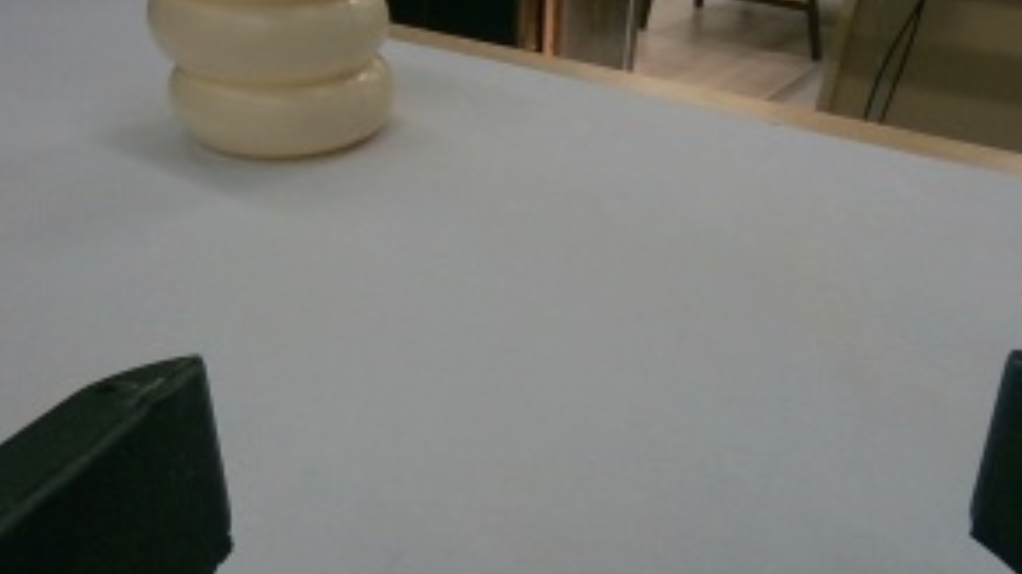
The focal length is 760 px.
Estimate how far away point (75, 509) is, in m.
0.06
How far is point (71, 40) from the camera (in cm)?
48.3
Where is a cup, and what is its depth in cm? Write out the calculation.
Position in the image: (271, 61)
Edges: (173, 68), (386, 68)
Size in the image = 386 - 173 = 213 px
Actual size ≈ 9.3 cm
Distance = focal length * actual size / size in the image = 760 * 9.3 / 213 = 33.2 cm
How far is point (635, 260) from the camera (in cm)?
28.1
